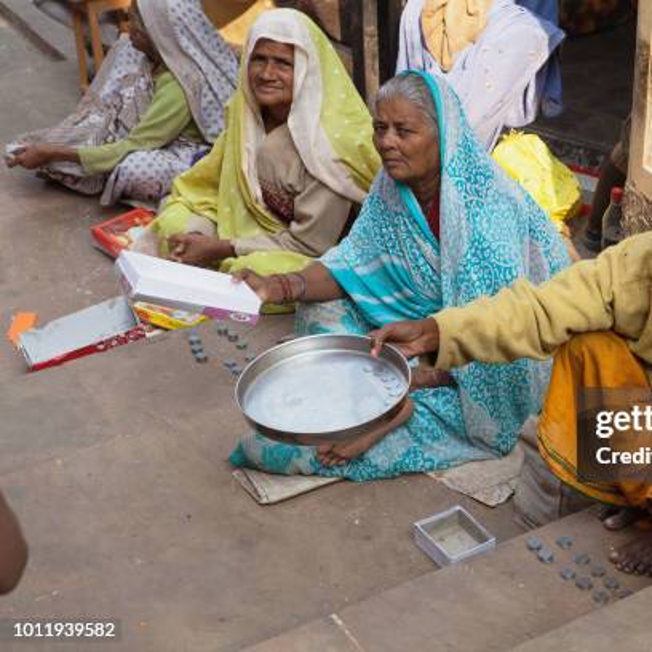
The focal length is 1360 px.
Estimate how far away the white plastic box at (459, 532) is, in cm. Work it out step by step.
Edge pixels: (420, 549), (481, 524)
Real size ≈ 20.0 cm
Size in pixels = √((481 - 420)² + (549 - 524)²) = 66 px
Depth = focal length · real size / size in pixels = 1360 · 20.0 / 66 = 412.1 cm
